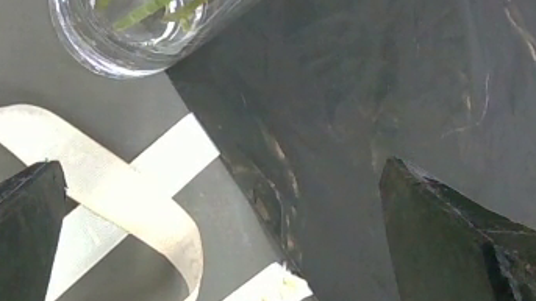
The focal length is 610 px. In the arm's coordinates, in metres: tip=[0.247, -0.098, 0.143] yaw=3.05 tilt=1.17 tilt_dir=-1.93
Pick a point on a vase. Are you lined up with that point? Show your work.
Vase: pixel (117, 17)
Where the gripper would land, going straight down: (60, 200)
Gap right in the picture ≈ 0.015 m
Gap up in the picture ≈ 0.078 m
Picture right, in the arm's axes = (cos(yaw), sin(yaw)) = (cos(3.05), sin(3.05)) = (-0.996, 0.091)
Picture up, in the arm's axes = (-sin(yaw), cos(yaw)) = (-0.091, -0.996)
Move = gap right * picture right + gap up * picture up = 0.015 * (-0.996, 0.091) + 0.078 * (-0.091, -0.996) = (-0.022, -0.076) m
New position = tip + move = (0.247, -0.098) + (-0.022, -0.076) = (0.225, -0.174) m
Distance to move = sqrt((-0.022)^2 + (-0.076)^2) = 0.079 m
Lined up (within 0.02 m)? 0.079 >= 0.02, so no
